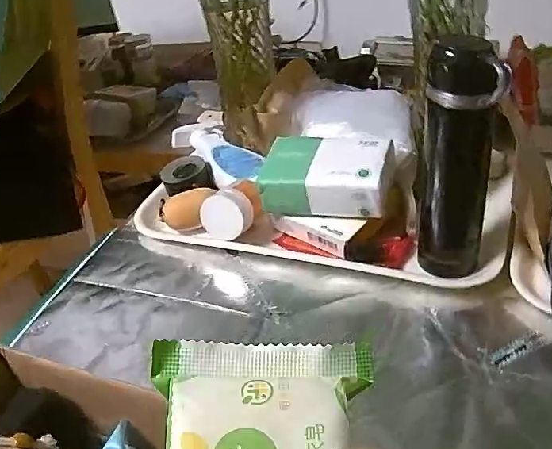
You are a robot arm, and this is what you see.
Q: am i right that pixel (x=190, y=423) is further from camera than pixel (x=514, y=291)
1: No
2: Yes
A: 1: No
Q: Give me the difference in range between pixel (x=300, y=129) and pixel (x=224, y=335), the first being farther.
1: 14.1 inches
2: 30.1 inches
3: 6.6 inches
A: 3: 6.6 inches
Q: Determine the distance from pixel (x=190, y=423) to pixel (x=224, y=335).
1: 17.2 inches
2: 28.6 inches
3: 47.6 inches
4: 10.3 inches
A: 1: 17.2 inches
Q: Depth ordering question: pixel (x=538, y=391) in front of pixel (x=396, y=226) relative to the camera?
1: No
2: Yes
A: 2: Yes
